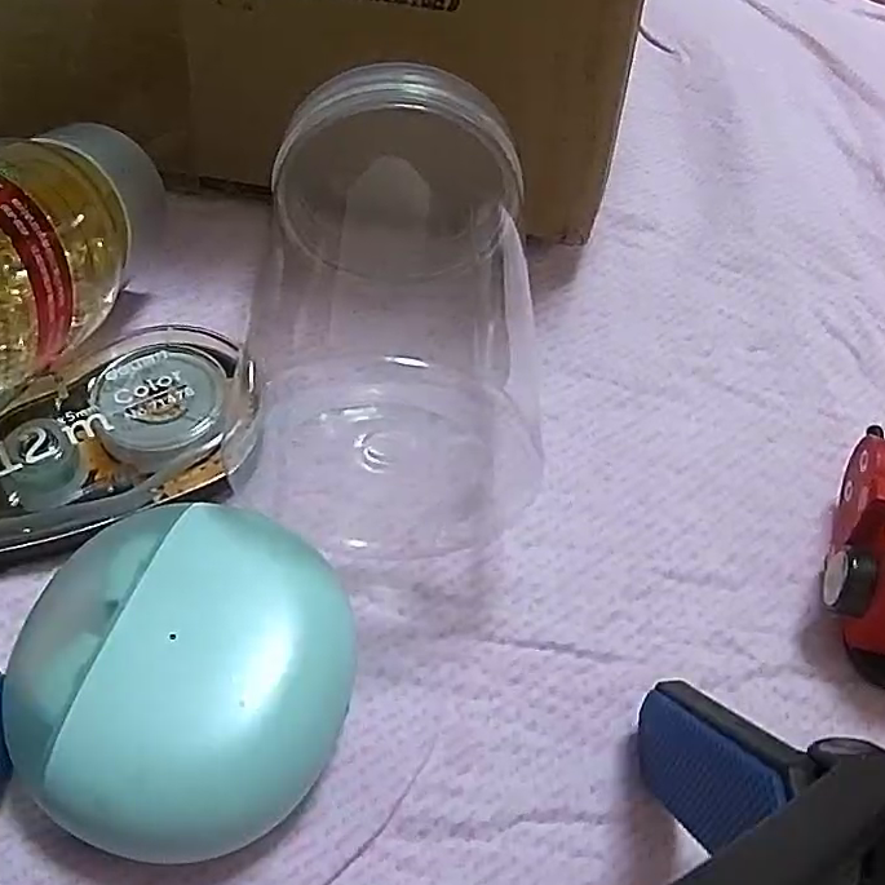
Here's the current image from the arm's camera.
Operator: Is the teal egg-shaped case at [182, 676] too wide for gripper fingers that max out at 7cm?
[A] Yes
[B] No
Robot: [B] No
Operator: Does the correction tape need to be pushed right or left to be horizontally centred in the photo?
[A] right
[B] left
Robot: [A] right
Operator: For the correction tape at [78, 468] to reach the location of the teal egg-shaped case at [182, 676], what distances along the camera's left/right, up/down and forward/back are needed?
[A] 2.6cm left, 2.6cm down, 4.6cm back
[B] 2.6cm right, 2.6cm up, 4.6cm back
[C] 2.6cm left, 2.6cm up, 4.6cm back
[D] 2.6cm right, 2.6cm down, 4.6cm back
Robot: [D] 2.6cm right, 2.6cm down, 4.6cm back
